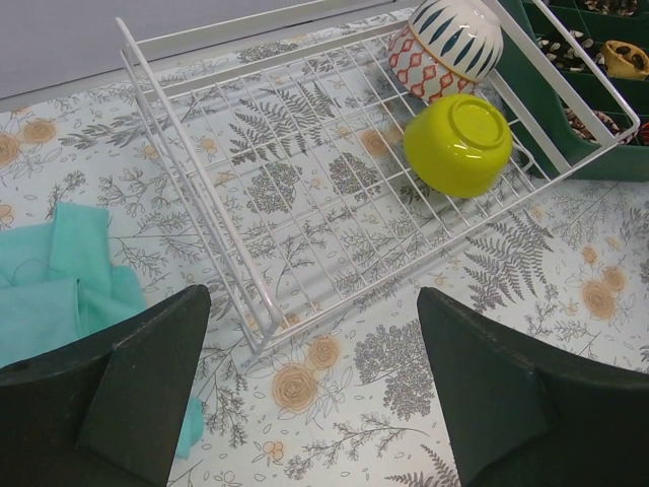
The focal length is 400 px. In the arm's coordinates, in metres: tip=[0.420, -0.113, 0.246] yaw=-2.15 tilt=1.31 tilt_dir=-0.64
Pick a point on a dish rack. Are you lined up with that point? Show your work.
Dish rack: at (305, 194)
Spot straight below the gripper: (259, 371)
Gap right in the image ~ 0.035 m
Gap up in the image ~ 0.182 m
Image right, in the arm's axes = (cos(yaw), sin(yaw)) = (cos(-2.15), sin(-2.15)) = (-0.547, -0.837)
Image up, in the arm's axes = (-sin(yaw), cos(yaw)) = (0.837, -0.547)
Move = gap right * image right + gap up * image up = 0.035 * (-0.547, -0.837) + 0.182 * (0.837, -0.547) = (0.133, -0.129) m
Target = tip + move = (0.420, -0.113) + (0.133, -0.129) = (0.553, -0.242) m
Distance to move = sqrt(0.133**2 + (-0.129)**2) = 0.185 m
Lined up (within 0.02 m)? 0.185 >= 0.02, so no
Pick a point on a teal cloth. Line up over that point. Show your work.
Teal cloth: at (51, 275)
Spot straight below the gripper: (259, 371)
Gap right in the image ~ -0.173 m
Gap up in the image ~ 0.062 m
Image right, in the arm's axes = (cos(yaw), sin(yaw)) = (cos(-2.15), sin(-2.15)) = (-0.547, -0.837)
Image up, in the arm's axes = (-sin(yaw), cos(yaw)) = (0.837, -0.547)
Move = gap right * image right + gap up * image up = -0.173 * (-0.547, -0.837) + 0.062 * (0.837, -0.547) = (0.147, 0.111) m
Target = tip + move = (0.420, -0.113) + (0.147, 0.111) = (0.567, -0.002) m
Distance to move = sqrt(0.147**2 + 0.111**2) = 0.184 m
Already lined up (within 0.02 m)? 0.184 >= 0.02, so no
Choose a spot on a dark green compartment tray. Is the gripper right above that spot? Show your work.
Dark green compartment tray: at (532, 71)
Spot straight below the gripper: (259, 371)
Gap right in the image ~ 0.276 m
Gap up in the image ~ 0.322 m
Image right, in the arm's axes = (cos(yaw), sin(yaw)) = (cos(-2.15), sin(-2.15)) = (-0.547, -0.837)
Image up, in the arm's axes = (-sin(yaw), cos(yaw)) = (0.837, -0.547)
Move = gap right * image right + gap up * image up = 0.276 * (-0.547, -0.837) + 0.322 * (0.837, -0.547) = (0.119, -0.407) m
Target = tip + move = (0.420, -0.113) + (0.119, -0.407) = (0.539, -0.520) m
Distance to move = sqrt(0.119**2 + (-0.407)**2) = 0.424 m
Lined up (within 0.02 m)? 0.424 >= 0.02, so no
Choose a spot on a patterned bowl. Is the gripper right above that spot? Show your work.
Patterned bowl: at (446, 46)
Spot straight below the gripper: (259, 371)
Gap right in the image ~ 0.159 m
Gap up in the image ~ 0.313 m
Image right, in the arm's axes = (cos(yaw), sin(yaw)) = (cos(-2.15), sin(-2.15)) = (-0.547, -0.837)
Image up, in the arm's axes = (-sin(yaw), cos(yaw)) = (0.837, -0.547)
Move = gap right * image right + gap up * image up = 0.159 * (-0.547, -0.837) + 0.313 * (0.837, -0.547) = (0.175, -0.304) m
Target = tip + move = (0.420, -0.113) + (0.175, -0.304) = (0.595, -0.417) m
Distance to move = sqrt(0.175**2 + (-0.304)**2) = 0.351 m
Lined up (within 0.02 m)? 0.351 >= 0.02, so no
